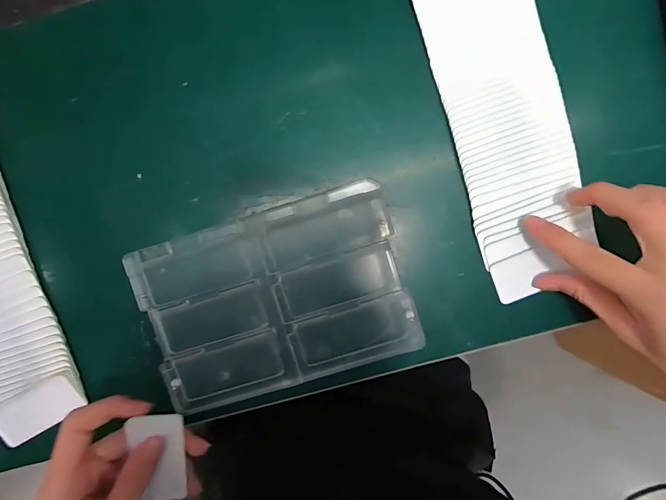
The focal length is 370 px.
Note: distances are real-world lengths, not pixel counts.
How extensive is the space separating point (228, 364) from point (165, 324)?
57mm

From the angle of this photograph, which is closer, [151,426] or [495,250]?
[151,426]

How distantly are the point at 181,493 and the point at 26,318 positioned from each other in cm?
18.1

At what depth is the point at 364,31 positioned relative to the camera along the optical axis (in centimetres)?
28.1

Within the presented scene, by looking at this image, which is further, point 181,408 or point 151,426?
point 181,408

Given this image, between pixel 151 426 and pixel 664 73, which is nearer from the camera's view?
pixel 151 426

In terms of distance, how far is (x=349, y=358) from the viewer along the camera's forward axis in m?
0.294

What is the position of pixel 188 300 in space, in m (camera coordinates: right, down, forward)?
(-0.111, 0.039, 0.282)

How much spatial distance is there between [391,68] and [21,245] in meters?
0.320

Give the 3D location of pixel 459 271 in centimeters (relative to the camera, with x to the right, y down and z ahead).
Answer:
(10.0, 1.7, 29.7)

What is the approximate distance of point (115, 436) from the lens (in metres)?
0.261

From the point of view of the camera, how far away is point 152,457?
0.255 m

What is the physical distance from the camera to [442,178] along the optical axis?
0.290 meters

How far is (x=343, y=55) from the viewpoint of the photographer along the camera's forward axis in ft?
0.931

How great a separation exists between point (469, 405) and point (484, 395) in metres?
0.679

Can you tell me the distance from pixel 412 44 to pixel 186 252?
9.07 inches

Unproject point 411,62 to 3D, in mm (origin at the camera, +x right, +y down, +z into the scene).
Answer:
(59, -141, 282)

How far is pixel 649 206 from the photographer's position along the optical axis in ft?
0.733

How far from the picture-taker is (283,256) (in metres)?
0.284

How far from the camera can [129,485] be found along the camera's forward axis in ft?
0.801

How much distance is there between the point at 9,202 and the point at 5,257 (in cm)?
4.4
